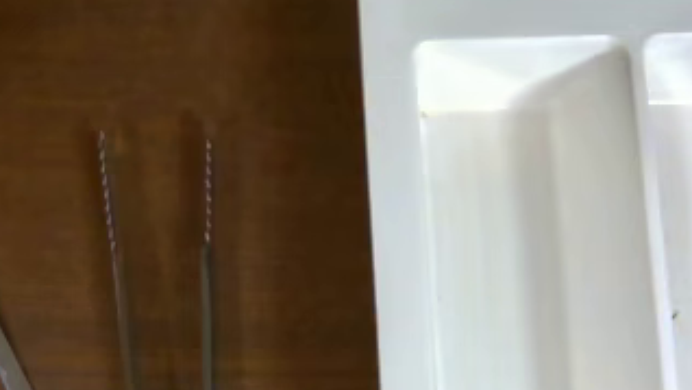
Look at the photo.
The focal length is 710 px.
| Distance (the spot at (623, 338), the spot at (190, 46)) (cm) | 19.6 |
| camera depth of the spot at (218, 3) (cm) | 28.7 |
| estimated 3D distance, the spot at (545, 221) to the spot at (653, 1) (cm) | 8.8 |
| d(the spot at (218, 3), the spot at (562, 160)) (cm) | 15.1 |
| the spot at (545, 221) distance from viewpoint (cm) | 28.0 |
